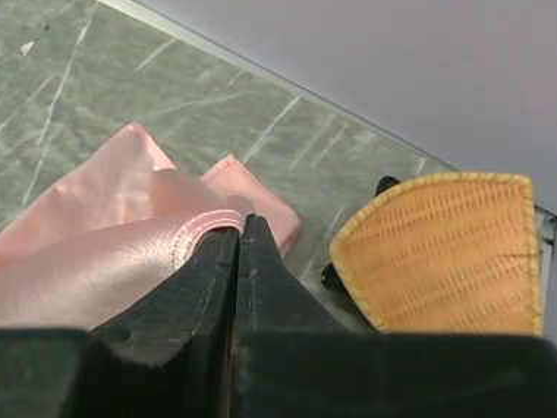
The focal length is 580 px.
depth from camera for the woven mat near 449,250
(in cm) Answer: Approximately 59 cm.
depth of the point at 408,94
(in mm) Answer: It's roughly 602 mm from the lens.
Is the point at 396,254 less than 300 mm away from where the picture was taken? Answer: no
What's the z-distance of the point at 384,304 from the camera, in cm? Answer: Depth: 55 cm.
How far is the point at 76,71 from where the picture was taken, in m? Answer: Somewhere near 0.57 m.
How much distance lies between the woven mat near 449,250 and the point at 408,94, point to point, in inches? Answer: It's about 7 in.
